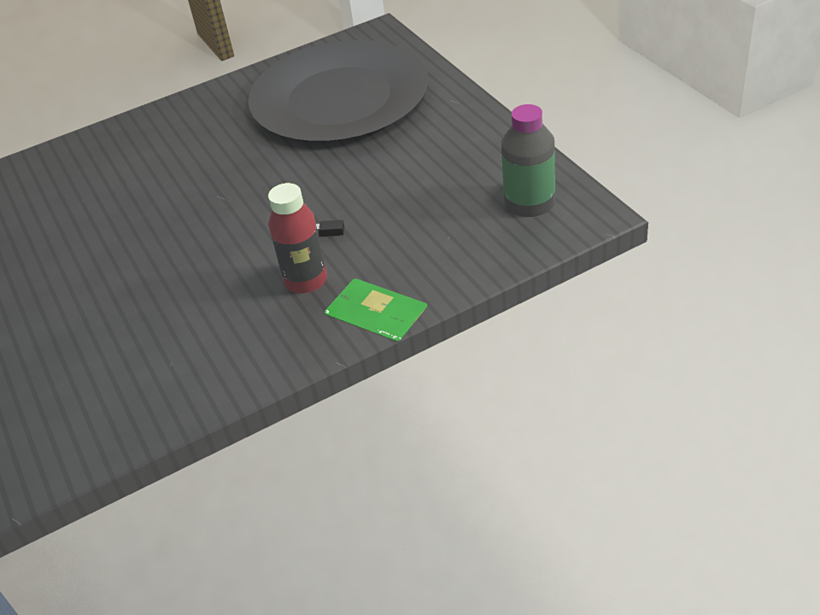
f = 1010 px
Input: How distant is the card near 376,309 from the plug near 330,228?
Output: 0.4 feet
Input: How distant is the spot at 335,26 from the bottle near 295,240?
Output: 8.0 feet
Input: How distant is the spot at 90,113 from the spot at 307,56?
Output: 6.3 feet
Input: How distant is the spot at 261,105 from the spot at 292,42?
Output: 6.8 feet
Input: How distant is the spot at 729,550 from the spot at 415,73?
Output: 3.4 feet
